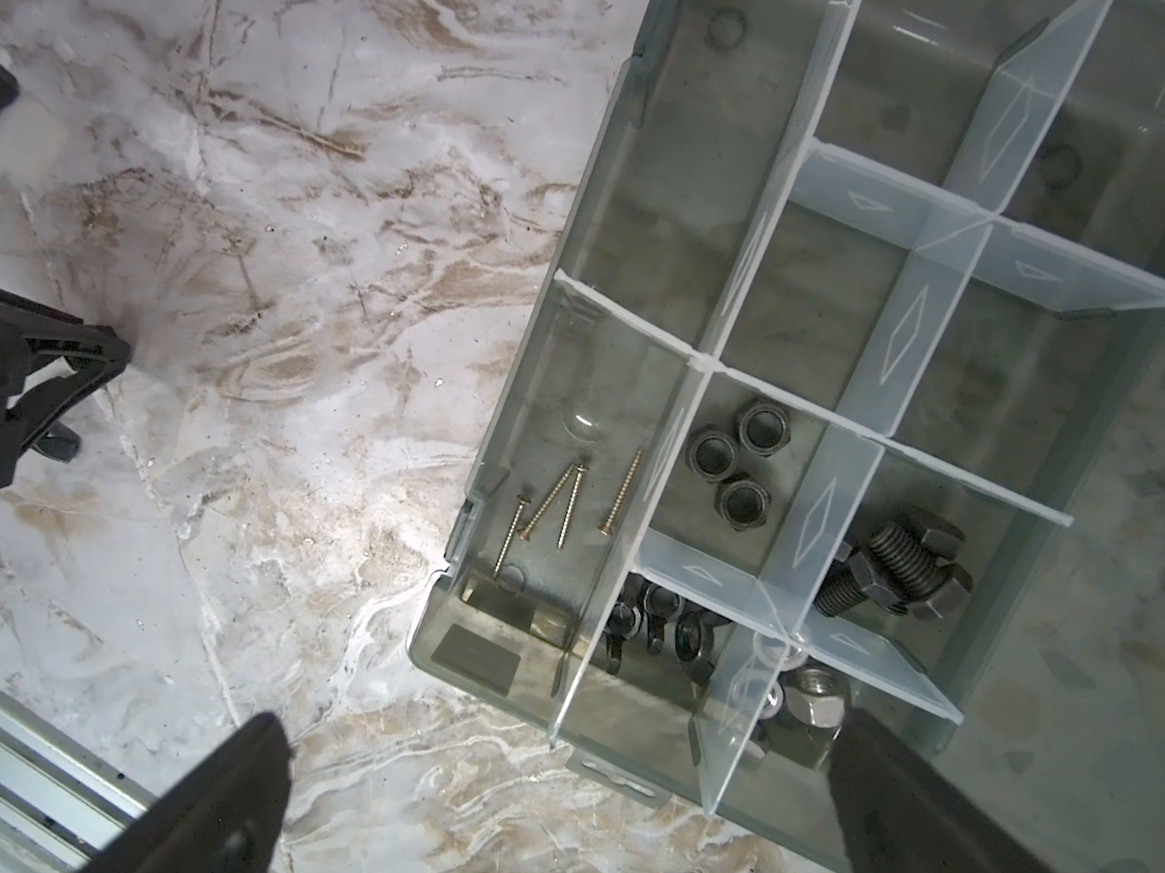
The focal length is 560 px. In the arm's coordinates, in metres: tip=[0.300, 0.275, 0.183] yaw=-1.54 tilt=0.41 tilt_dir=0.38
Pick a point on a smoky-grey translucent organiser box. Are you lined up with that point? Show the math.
Smoky-grey translucent organiser box: pixel (831, 245)
Spot straight below the gripper: (609, 510)
Gap right in the image ~ 0.092 m
Gap up in the image ~ 0.109 m
Image right, in the arm's axes = (cos(yaw), sin(yaw)) = (cos(-1.54), sin(-1.54)) = (0.031, -1.000)
Image up, in the arm's axes = (-sin(yaw), cos(yaw)) = (1.000, 0.031)
Move = gap right * image right + gap up * image up = 0.092 * (0.031, -1.000) + 0.109 * (1.000, 0.031) = (0.112, -0.089) m
Target = tip + move = (0.300, 0.275) + (0.112, -0.089) = (0.412, 0.186) m
Distance to move = sqrt(0.112**2 + (-0.089)**2) = 0.143 m
Lined up (within 0.02 m)? 0.143 >= 0.02, so no
